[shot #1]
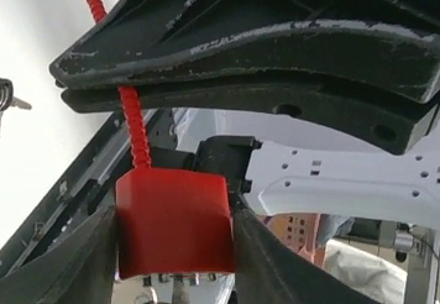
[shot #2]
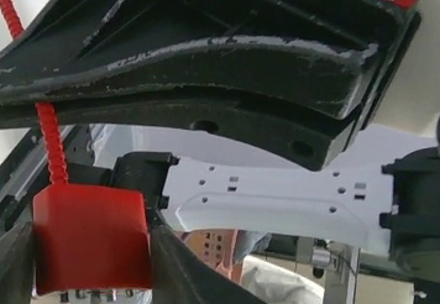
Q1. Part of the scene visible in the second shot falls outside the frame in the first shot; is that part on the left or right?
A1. right

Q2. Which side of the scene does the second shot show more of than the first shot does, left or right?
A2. right

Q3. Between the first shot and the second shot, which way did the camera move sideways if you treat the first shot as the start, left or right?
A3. right

